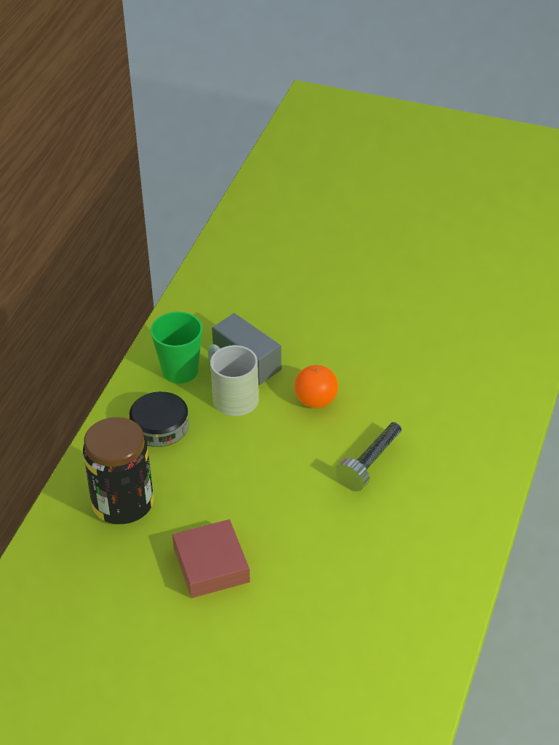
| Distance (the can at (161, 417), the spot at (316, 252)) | 47 centimetres |
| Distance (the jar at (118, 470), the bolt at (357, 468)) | 33 centimetres |
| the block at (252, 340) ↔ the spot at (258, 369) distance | 5 centimetres |
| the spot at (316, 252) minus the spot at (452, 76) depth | -185 centimetres |
